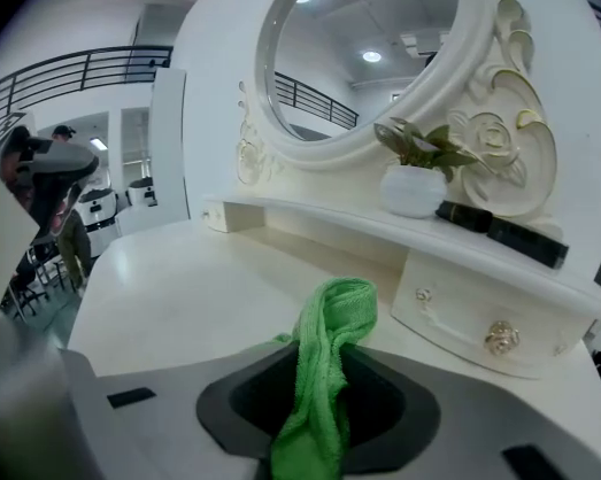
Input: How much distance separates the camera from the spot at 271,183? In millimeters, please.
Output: 419mm.
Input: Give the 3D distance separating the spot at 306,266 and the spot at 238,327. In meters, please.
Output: 0.129m.
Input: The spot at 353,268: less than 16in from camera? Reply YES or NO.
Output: YES.
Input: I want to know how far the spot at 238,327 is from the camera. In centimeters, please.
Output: 14.3cm.
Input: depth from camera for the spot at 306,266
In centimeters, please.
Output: 24.6cm.
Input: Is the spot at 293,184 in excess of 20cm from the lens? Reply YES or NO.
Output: YES.
